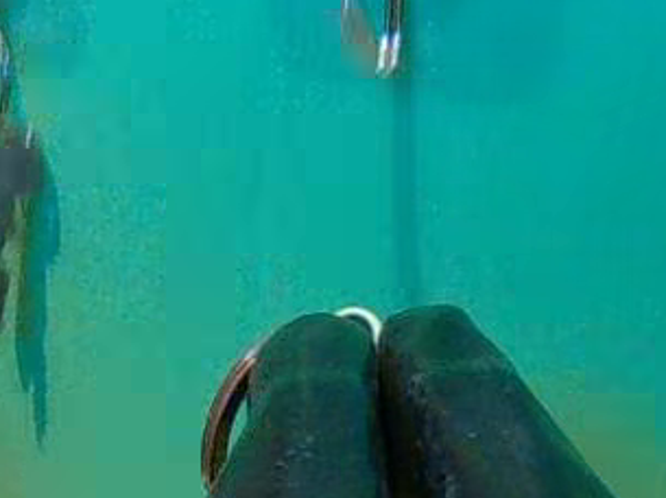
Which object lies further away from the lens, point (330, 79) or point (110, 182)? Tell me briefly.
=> Of point (330, 79) and point (110, 182), the camera is farther from point (110, 182).
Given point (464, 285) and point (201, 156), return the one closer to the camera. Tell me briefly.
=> Comparing point (464, 285) and point (201, 156), the smaller distance from the camera belongs to point (464, 285).
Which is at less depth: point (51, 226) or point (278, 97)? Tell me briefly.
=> Between point (51, 226) and point (278, 97), the one closer to the camera is point (278, 97).
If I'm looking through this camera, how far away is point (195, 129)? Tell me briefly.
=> The depth of point (195, 129) is 6.7 in.
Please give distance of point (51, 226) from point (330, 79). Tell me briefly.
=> The distance from point (51, 226) to point (330, 79) is 3.4 in.
